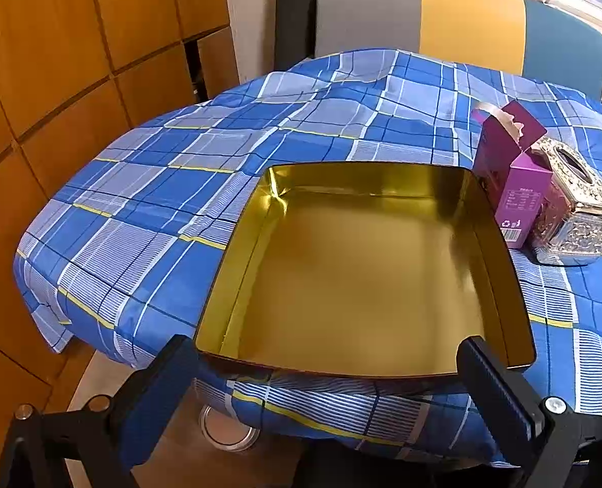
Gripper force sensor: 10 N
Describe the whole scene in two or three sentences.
A shallow, empty gold-coloured tray sits on a surface covered with a blue and white checked cloth. To its right are an opened purple carton and an ornate metallic-looking box, with brown wooden panelling on the left. Two dark gripper fingers reach in from the bottom of the view.

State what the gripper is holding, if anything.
Nothing; it is open

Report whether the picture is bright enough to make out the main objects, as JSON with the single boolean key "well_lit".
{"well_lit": true}

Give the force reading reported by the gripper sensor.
10 N

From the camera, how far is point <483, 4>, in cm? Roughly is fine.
approx. 68 cm

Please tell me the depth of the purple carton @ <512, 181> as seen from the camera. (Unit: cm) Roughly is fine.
approx. 26 cm

